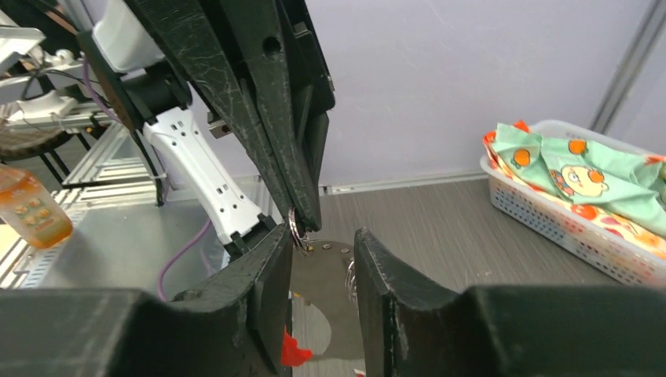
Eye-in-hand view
* **depth order point (660, 262) vs point (210, 238) - farther:** Point (210, 238)
* **estimated 3D distance, point (97, 186) to point (660, 262):** 1100 mm
* **3D dist point (634, 269) to point (269, 177):** 608 mm
* **d(point (189, 167), point (210, 238)):** 260 mm
